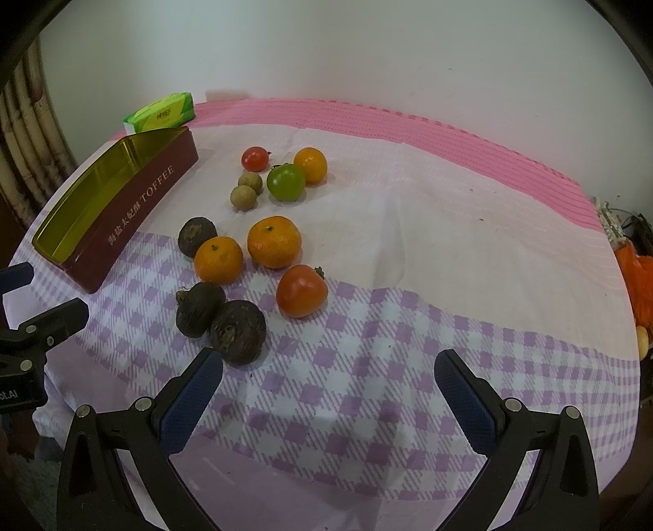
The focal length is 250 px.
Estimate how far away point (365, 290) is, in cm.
18.7
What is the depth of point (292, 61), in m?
0.352
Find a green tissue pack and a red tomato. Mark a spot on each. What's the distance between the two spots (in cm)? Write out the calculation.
Green tissue pack: pixel (171, 111), depth ≈ 33.3 cm
Red tomato: pixel (302, 290), depth ≈ 15.6 cm
Difference in the image plane ≈ 42.8 cm
Depth difference = 33.3 − 15.6 = 17.7 cm
Distance = √(difference in the image plane² + depth difference²) = √(42.8² + 17.7²) = 46.3 cm
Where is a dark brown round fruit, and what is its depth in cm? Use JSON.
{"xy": [239, 323], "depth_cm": 13.9}
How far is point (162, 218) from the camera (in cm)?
22.4
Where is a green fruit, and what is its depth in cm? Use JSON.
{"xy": [286, 179], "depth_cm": 21.6}
